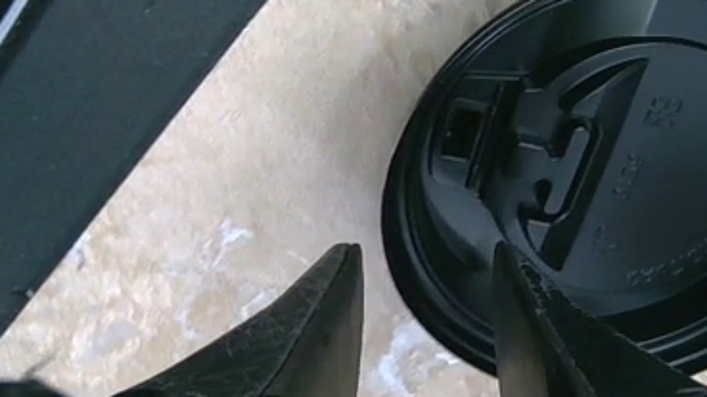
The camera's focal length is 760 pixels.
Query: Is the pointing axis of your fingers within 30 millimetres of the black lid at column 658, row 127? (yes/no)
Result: no
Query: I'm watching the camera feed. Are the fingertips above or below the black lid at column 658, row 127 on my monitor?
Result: below
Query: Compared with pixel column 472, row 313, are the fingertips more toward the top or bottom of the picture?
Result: top
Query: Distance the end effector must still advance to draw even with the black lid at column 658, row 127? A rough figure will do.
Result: roughly 2 centimetres
